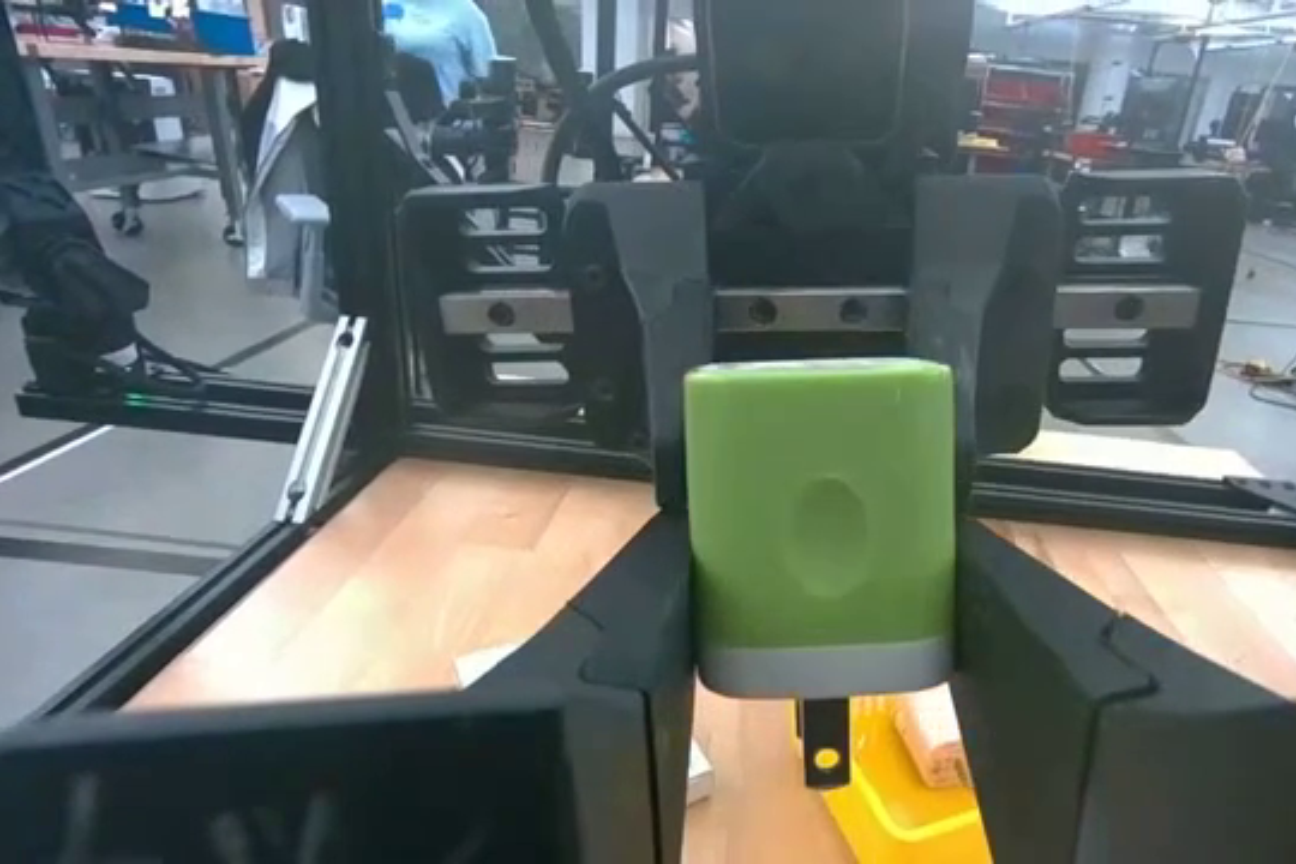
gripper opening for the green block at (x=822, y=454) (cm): 2.8
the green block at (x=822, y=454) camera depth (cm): 8.1
